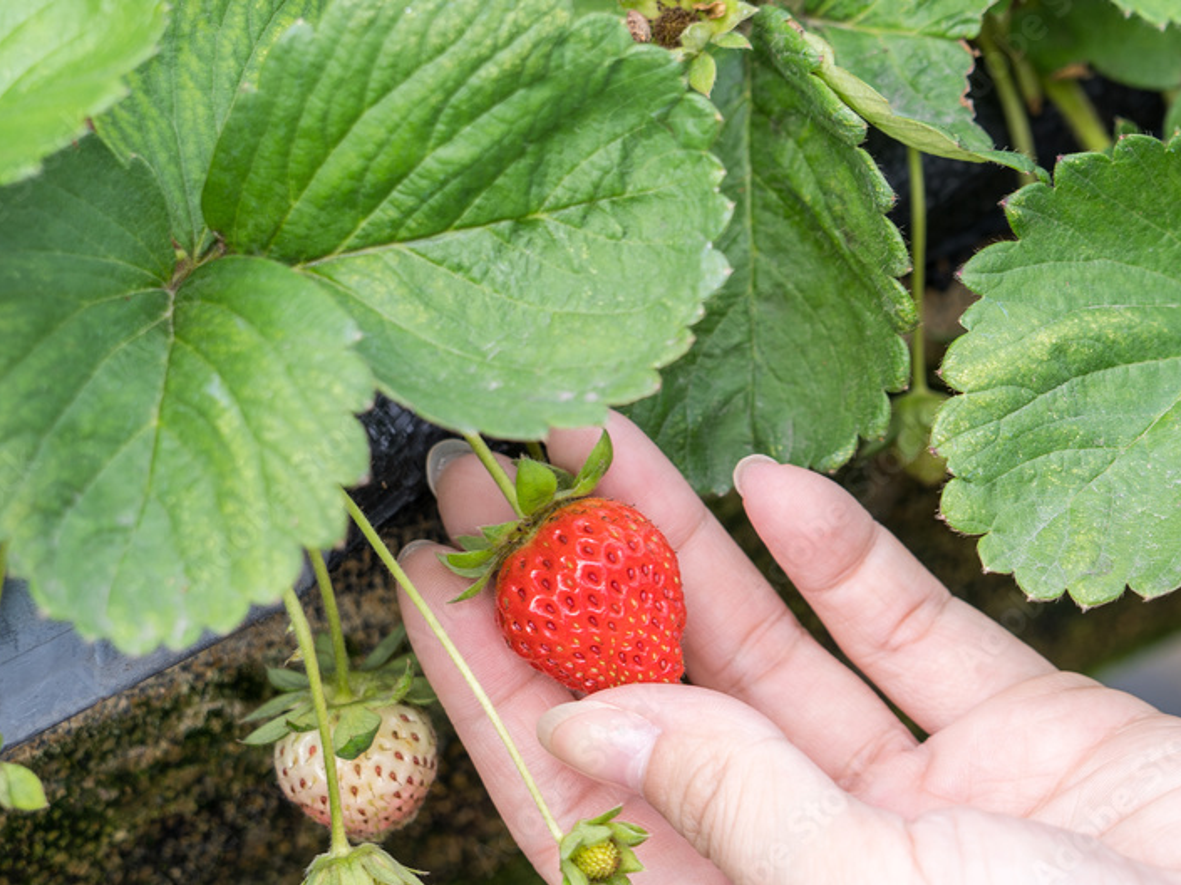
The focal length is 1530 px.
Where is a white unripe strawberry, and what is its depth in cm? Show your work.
Pixel: (366, 775)
Edge pixels: (282, 790), (438, 758)
Size in pixels = sqrt((438 - 282)**2 + (790 - 758)**2) = 159 px
True size ~ 2.7 cm
Distance from the camera = focal length * true size / size in pixels = 1530 * 2.7 / 159 = 26.0 cm
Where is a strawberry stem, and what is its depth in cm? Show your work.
Pixel: (456, 659)
Edge pixels: (349, 495), (563, 837)
Size in pixels = sqrt((563 - 349)**2 + (837 - 495)**2) = 403 px
True size ~ 5.9 cm
Distance from the camera = focal length * true size / size in pixels = 1530 * 5.9 / 403 = 22.4 cm
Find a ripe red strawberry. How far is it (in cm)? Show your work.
Pixel: (582, 580)
Edge pixels: (515, 473), (659, 681)
Size in pixels = sqrt((659 - 515)**2 + (681 - 473)**2) = 253 px
True size ~ 4.0 cm
Distance from the camera = focal length * true size / size in pixels = 1530 * 4.0 / 253 = 24.2 cm
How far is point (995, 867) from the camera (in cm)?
21.8
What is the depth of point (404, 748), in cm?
25.8
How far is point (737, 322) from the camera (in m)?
0.272
